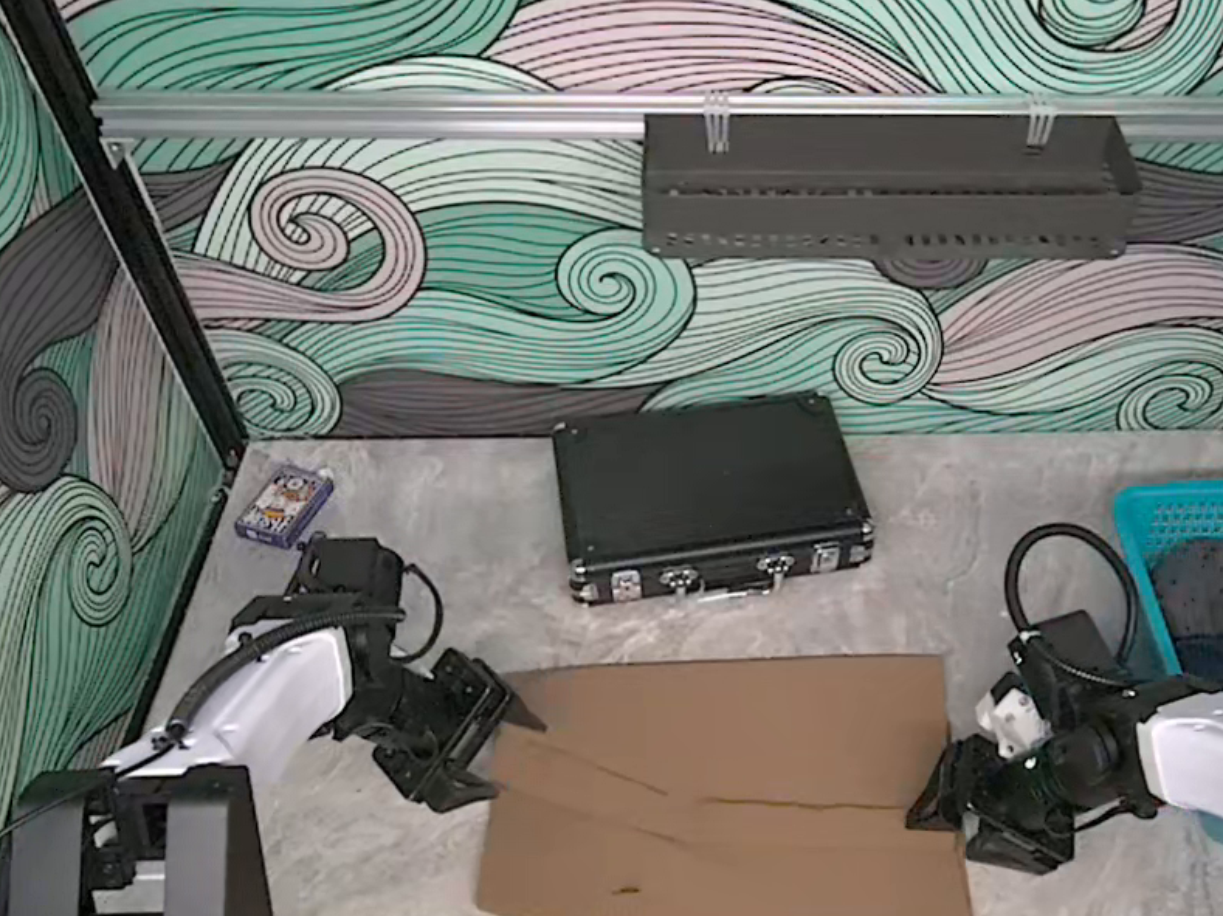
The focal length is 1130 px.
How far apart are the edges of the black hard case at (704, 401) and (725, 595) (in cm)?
22.5
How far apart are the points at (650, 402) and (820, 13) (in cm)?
45.6
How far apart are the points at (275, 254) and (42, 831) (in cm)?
76.6
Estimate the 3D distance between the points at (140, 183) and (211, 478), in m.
0.339
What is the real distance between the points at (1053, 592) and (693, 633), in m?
0.357
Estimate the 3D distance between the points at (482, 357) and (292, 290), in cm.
20.1
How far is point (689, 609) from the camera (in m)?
1.086
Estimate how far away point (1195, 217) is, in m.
1.069
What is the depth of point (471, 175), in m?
1.050
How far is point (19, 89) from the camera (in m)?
0.914
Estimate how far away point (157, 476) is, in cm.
113.3
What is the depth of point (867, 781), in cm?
92.9
